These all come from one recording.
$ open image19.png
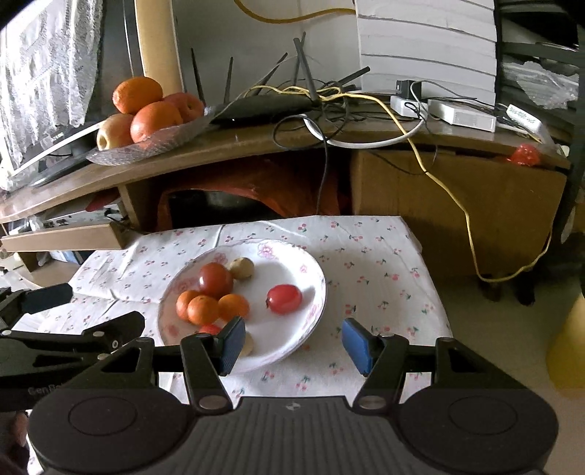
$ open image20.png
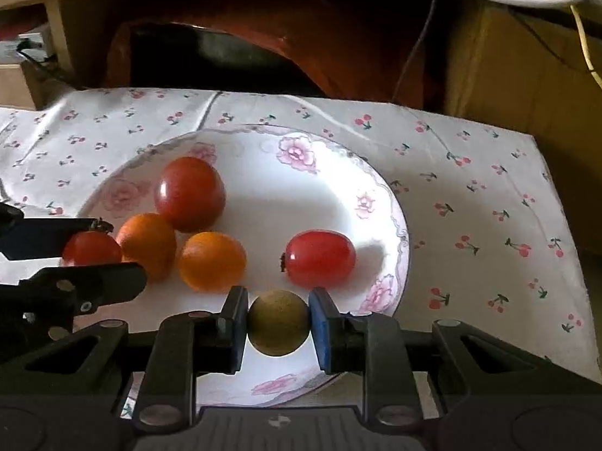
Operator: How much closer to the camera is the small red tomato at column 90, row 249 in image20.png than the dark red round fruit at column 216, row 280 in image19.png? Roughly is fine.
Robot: 124 millimetres
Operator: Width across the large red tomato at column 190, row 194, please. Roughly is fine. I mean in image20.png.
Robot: 38 millimetres
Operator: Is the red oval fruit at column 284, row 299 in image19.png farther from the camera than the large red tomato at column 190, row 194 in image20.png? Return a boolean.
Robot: true
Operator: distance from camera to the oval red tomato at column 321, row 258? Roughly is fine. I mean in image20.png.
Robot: 192 millimetres
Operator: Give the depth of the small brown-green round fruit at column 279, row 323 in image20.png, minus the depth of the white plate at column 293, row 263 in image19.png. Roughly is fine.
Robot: -189 millimetres
